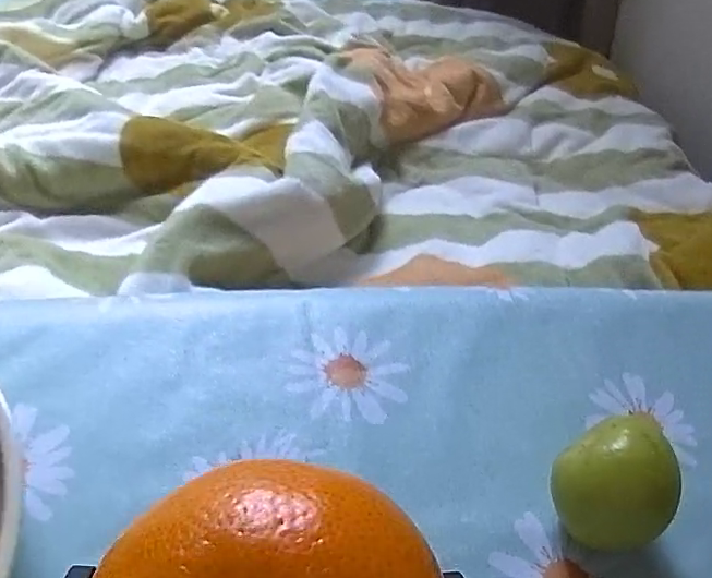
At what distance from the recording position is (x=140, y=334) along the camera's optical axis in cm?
30.0

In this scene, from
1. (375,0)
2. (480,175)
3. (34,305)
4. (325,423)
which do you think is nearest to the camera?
(325,423)

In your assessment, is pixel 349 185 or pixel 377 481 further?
pixel 349 185

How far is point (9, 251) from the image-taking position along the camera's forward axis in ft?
1.886

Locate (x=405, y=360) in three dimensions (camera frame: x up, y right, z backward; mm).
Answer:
(-32, 23, -309)

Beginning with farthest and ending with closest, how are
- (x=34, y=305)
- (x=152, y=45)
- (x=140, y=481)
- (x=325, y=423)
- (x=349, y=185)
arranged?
(x=152, y=45)
(x=349, y=185)
(x=34, y=305)
(x=325, y=423)
(x=140, y=481)

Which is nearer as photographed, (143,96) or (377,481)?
(377,481)

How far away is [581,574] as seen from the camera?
24.0 cm

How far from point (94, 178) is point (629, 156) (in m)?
0.652

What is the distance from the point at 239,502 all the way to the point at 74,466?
18.9 centimetres

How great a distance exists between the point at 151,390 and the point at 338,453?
85 millimetres

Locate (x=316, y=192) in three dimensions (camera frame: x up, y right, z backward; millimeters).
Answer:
(84, -33, -581)

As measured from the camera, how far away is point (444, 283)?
1.913 ft

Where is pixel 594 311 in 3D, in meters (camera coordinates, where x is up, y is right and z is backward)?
(-0.008, 0.133, -0.358)

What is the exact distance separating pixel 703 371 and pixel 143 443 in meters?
0.293

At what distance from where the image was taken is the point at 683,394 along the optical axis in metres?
0.322

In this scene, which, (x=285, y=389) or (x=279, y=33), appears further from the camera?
(x=279, y=33)

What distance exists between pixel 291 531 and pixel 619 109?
1.006 metres

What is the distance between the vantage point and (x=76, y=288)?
53.9 centimetres

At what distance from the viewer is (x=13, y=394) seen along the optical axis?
0.264m

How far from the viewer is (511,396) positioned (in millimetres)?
303

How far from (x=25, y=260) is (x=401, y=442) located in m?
0.438

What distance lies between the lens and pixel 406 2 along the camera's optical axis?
3.932ft
